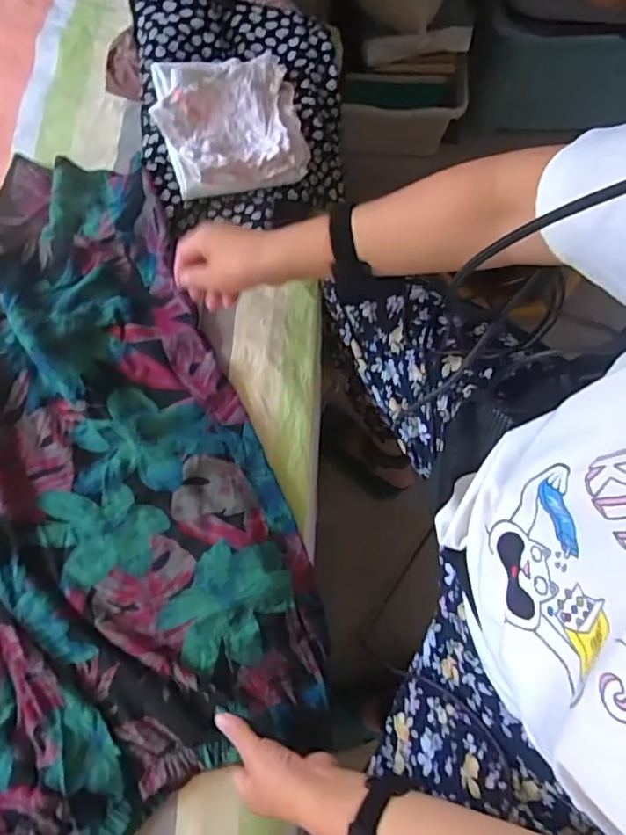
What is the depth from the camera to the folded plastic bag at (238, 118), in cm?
65.9
